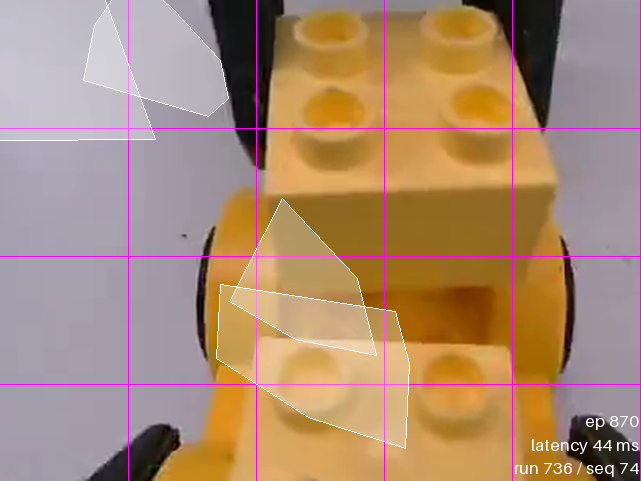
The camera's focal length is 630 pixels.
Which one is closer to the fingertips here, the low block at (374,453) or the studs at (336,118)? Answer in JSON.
{"answer": "low block"}
